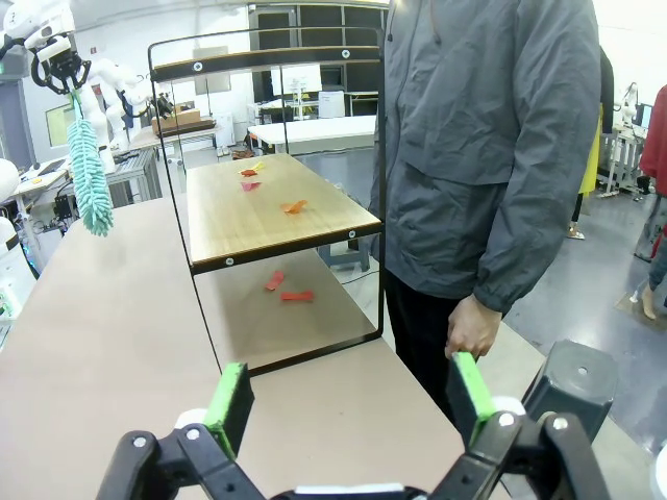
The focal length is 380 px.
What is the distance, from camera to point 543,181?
380mm

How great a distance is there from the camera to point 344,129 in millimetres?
1954

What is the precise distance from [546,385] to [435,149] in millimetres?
782

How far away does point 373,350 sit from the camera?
1.507 ft

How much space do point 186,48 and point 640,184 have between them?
6324 mm

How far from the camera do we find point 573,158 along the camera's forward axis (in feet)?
1.19

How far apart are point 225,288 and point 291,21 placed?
7.27 m

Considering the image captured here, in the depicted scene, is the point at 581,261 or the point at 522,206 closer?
the point at 522,206

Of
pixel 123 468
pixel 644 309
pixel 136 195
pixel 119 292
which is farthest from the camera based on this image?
pixel 136 195

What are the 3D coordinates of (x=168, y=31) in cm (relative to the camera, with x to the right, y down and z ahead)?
(-271.5, -371.6, 491.8)

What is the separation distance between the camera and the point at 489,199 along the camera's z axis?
48.6 centimetres

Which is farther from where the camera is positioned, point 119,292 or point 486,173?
point 119,292

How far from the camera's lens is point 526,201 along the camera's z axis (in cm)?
39.6

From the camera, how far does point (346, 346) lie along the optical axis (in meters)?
0.46

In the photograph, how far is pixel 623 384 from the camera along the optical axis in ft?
3.86

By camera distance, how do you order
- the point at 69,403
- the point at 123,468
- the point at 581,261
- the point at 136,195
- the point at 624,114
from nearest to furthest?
the point at 123,468
the point at 69,403
the point at 581,261
the point at 136,195
the point at 624,114

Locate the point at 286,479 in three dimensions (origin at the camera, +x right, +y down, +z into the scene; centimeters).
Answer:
(-4.5, 20.5, 30.5)

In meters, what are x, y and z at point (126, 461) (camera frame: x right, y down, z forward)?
(-0.057, 0.056, 0.081)

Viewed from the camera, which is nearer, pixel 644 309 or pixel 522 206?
pixel 522 206

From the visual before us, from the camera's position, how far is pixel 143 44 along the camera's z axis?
4.81 m

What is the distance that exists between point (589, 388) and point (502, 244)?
2.474 ft

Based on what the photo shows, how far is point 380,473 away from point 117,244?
2.491 ft

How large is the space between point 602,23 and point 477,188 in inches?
244.28
